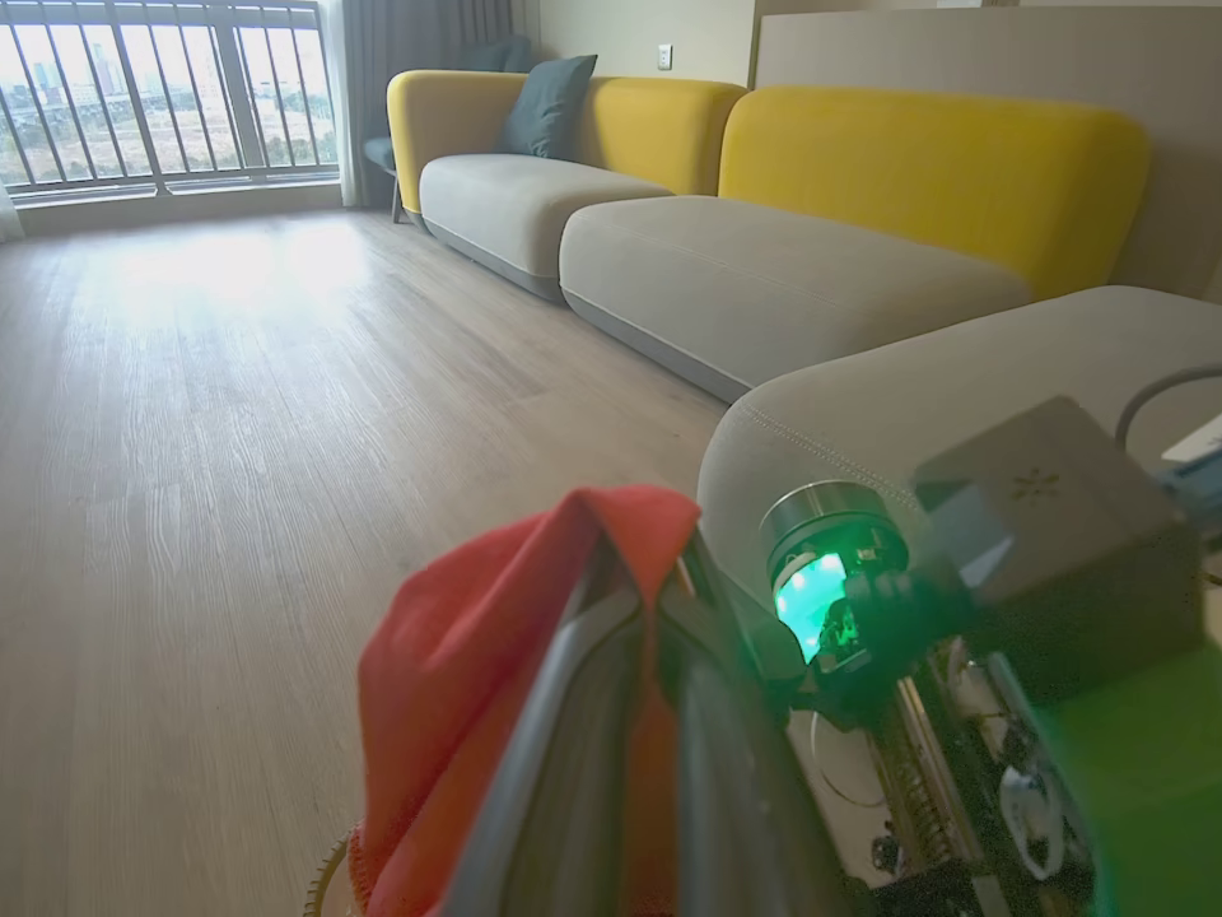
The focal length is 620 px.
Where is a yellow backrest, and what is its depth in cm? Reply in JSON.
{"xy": [1003, 180], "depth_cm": 143.2}
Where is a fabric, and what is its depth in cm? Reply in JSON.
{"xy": [770, 291], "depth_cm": 120.6}
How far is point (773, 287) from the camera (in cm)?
120.3
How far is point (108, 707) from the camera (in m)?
0.734
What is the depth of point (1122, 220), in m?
1.477
